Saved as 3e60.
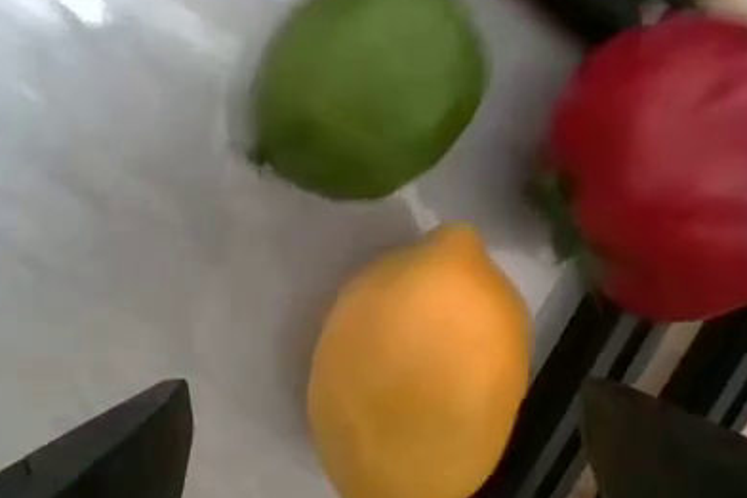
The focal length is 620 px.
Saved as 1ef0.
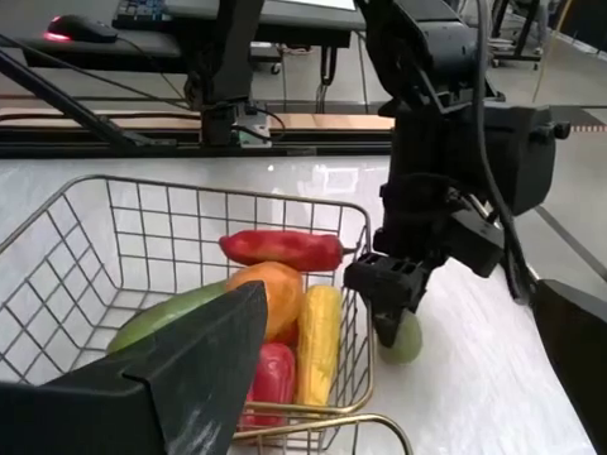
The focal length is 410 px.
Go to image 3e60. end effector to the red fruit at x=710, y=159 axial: 2.3 cm
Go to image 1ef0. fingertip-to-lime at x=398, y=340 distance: 30.6 cm
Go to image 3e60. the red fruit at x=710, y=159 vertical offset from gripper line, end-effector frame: Up 4.0 cm
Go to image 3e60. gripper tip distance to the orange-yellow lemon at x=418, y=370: 2.3 cm
